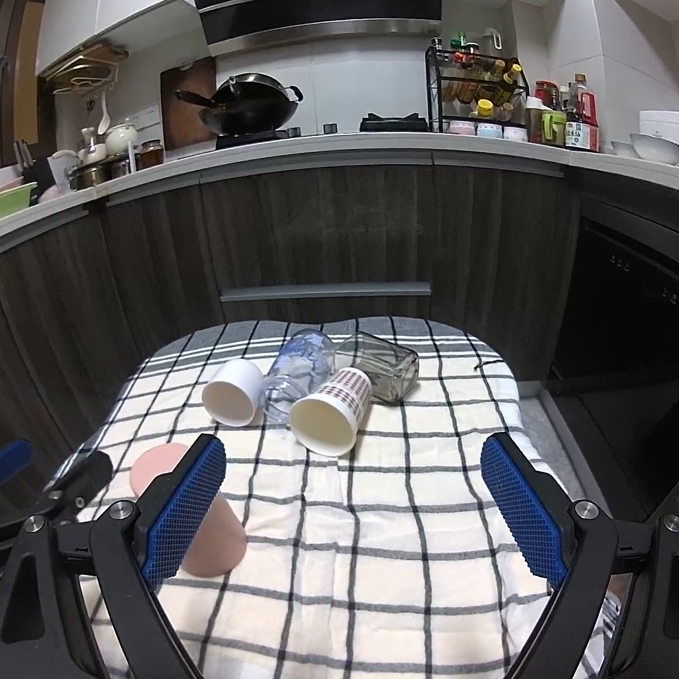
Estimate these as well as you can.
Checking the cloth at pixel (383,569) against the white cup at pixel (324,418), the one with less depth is the cloth.
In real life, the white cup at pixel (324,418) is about 4 inches long.
